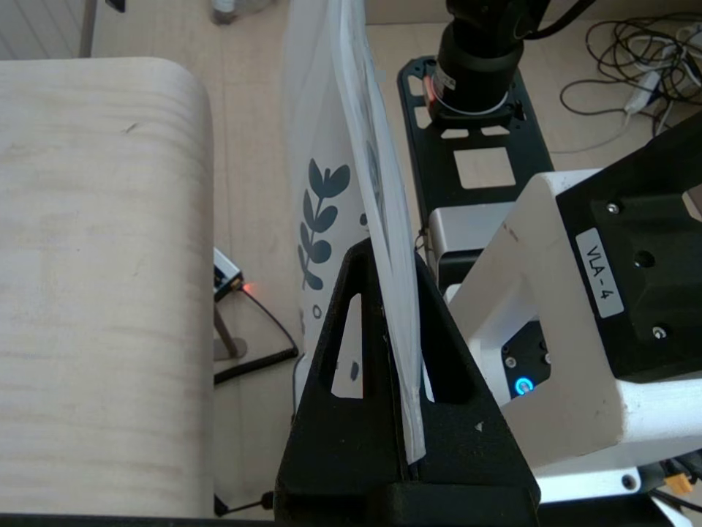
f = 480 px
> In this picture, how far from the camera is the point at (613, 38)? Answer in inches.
64.0 in
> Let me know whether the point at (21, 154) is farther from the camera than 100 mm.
yes
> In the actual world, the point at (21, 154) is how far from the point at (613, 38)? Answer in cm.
184.5 cm
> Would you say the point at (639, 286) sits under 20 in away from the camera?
yes
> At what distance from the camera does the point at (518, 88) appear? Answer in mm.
578 mm
